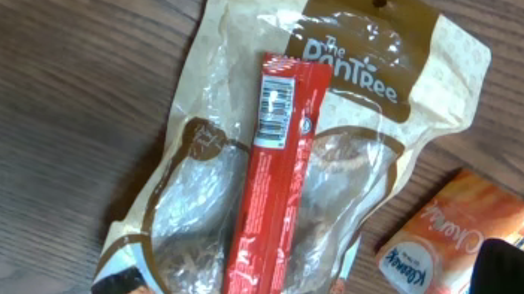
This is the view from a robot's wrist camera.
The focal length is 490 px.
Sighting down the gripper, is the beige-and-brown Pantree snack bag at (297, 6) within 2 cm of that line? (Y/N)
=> N
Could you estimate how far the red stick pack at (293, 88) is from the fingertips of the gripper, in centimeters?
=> approx. 13.7 cm
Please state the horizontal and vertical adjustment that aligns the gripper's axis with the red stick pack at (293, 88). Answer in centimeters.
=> right by 3.9 cm, down by 2.3 cm
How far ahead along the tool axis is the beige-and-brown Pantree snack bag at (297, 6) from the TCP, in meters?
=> approx. 0.154 m
